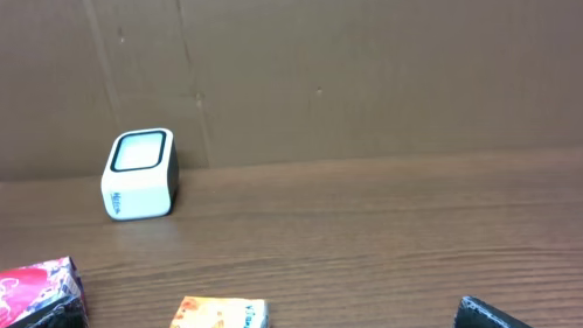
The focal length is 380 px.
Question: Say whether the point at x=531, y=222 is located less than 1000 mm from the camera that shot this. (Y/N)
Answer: Y

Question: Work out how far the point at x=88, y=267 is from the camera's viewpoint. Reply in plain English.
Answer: Estimated at 412 mm.

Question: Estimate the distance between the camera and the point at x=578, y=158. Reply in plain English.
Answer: Its depth is about 575 mm.

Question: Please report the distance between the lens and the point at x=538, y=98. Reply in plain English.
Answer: Roughly 598 mm.

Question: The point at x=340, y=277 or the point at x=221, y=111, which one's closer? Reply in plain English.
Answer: The point at x=340, y=277 is nearer the lens.

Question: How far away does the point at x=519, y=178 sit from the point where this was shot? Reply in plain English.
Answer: About 535 mm from the camera.

